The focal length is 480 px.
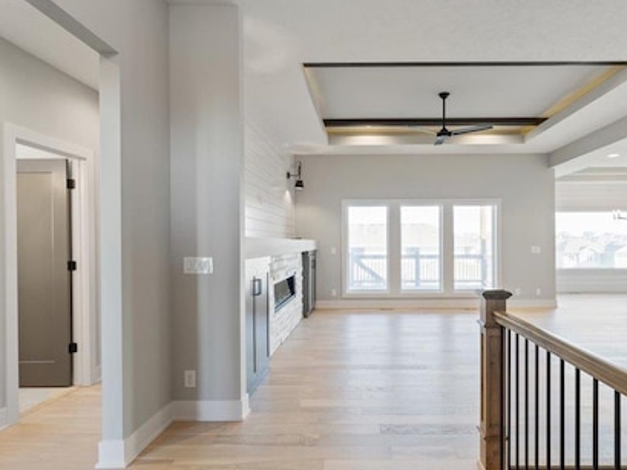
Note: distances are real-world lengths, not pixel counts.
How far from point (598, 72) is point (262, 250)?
4.14m

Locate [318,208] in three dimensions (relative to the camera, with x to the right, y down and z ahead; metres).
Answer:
(0.12, -0.47, 9.01)

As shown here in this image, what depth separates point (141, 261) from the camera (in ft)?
10.0

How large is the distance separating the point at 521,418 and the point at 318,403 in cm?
154

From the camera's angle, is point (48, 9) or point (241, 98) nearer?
point (48, 9)

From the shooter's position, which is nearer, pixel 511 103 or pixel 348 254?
pixel 511 103

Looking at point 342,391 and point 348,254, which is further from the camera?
point 348,254

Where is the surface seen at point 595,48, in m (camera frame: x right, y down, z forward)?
(2.38, -1.57, 3.86)

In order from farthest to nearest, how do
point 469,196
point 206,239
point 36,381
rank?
1. point 469,196
2. point 36,381
3. point 206,239

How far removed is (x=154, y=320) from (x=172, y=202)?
0.81 metres

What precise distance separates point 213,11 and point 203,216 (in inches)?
56.0

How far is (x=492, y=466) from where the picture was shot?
7.99 feet

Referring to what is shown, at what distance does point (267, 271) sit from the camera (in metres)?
4.82

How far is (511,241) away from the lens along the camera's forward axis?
8.58m

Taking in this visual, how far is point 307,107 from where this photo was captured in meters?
5.80

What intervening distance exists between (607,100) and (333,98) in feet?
10.9

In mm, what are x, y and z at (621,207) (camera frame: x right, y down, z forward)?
(7159, -646, 10465)

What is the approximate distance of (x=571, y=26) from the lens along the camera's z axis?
3.52 meters

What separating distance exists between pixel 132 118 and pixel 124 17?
1.84ft

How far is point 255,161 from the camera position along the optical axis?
5.94 m

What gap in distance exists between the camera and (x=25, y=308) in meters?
4.49

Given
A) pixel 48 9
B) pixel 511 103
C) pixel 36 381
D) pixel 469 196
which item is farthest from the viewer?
pixel 469 196

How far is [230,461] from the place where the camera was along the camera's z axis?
2.77 m
